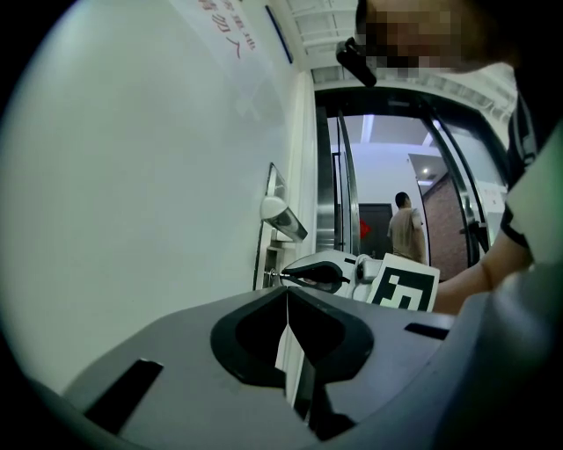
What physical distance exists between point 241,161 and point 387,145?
15.239ft

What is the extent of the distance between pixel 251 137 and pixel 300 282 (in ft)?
0.74

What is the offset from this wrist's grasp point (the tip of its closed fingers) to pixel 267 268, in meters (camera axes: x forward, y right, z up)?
(0.092, -0.032, -0.017)

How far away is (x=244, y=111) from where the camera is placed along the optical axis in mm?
151

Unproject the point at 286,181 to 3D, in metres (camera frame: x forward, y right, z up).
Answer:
(0.302, 0.008, 0.099)

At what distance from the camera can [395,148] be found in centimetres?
284.5

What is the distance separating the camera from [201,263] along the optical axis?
0.11 meters

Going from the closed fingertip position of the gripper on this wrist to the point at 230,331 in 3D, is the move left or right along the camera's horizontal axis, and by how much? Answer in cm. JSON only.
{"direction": "left", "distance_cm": 3.2}

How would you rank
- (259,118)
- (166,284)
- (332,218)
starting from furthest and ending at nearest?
(332,218), (259,118), (166,284)

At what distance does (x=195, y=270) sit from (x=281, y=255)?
0.17 m

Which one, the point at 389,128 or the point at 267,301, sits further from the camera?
the point at 389,128

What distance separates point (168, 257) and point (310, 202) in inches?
13.24

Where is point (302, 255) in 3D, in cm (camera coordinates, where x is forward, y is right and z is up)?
(29.8, 4.4, -7.3)

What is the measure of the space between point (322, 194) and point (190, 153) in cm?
64.7

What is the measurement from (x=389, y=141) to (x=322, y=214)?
417.5 centimetres

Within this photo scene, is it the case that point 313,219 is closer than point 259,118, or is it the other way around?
point 259,118

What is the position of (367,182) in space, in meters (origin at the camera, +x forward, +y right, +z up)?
(3.406, 2.457, 1.209)

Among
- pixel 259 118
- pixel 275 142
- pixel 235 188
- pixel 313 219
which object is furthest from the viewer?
pixel 313 219

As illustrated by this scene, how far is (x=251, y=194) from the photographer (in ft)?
0.60

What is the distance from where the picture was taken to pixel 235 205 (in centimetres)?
15.4

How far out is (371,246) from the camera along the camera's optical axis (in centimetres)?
365.2

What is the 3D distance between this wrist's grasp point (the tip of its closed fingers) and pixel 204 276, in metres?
0.08

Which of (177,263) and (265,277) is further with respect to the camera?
(265,277)

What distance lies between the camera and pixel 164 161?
7.4 cm

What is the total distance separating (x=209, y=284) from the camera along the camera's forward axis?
4.62 inches

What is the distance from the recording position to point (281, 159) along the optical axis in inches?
10.94

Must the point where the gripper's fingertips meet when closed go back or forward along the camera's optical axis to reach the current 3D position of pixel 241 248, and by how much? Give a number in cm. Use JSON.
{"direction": "forward", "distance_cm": 5.5}
